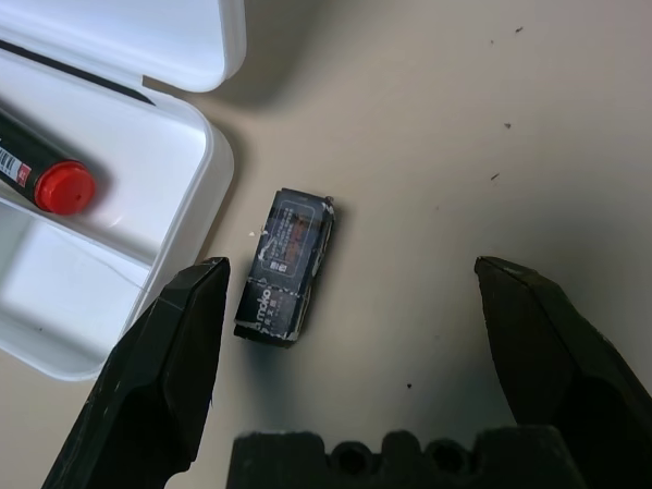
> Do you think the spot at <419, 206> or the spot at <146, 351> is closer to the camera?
The spot at <146, 351>.
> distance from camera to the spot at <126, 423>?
Around 6.9 cm.
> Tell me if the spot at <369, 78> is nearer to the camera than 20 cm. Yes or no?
Yes.
